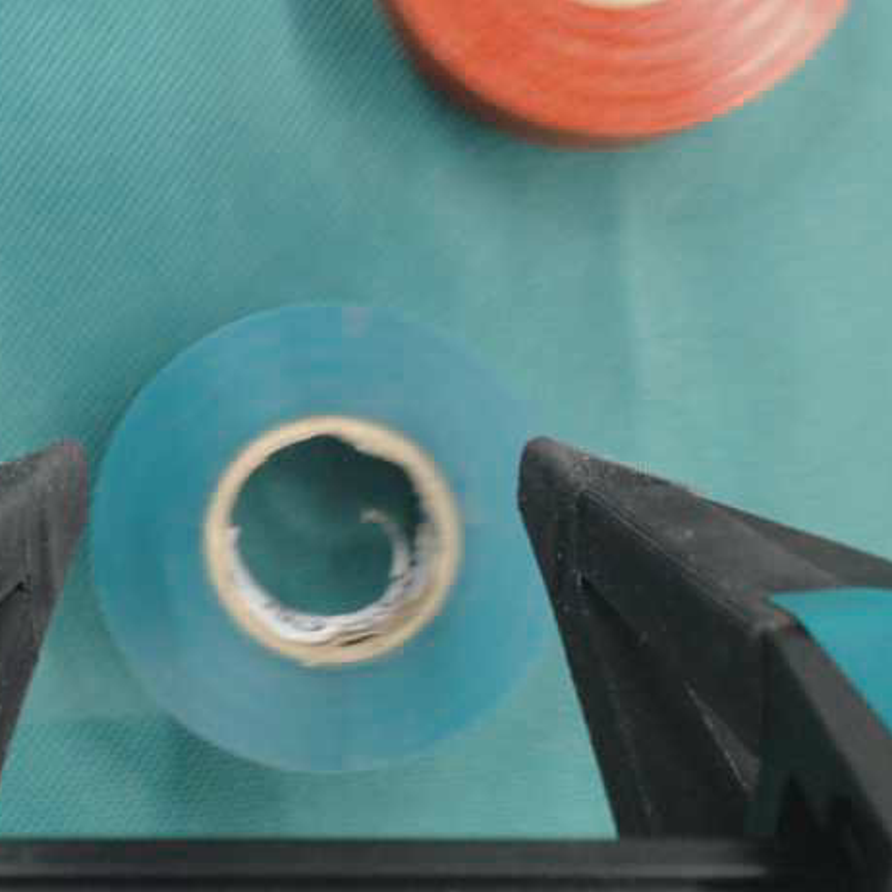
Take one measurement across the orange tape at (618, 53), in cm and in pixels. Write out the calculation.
True span ≈ 5.7 cm
Opposite edges: (418, 55), (809, 55)
Apparent span = 809 - 418 = 391 px
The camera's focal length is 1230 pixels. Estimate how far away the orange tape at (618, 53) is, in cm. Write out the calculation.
Depth = focal length * true span / apparent span = 1230 * 5.7 / 391 = 17.9 cm
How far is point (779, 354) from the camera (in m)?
0.201
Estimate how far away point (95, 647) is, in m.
0.202
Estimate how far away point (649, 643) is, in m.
0.116
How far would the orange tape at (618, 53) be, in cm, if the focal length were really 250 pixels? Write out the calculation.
Depth = focal length * true span / apparent span = 250 * 5.7 / 391 = 3.6 cm
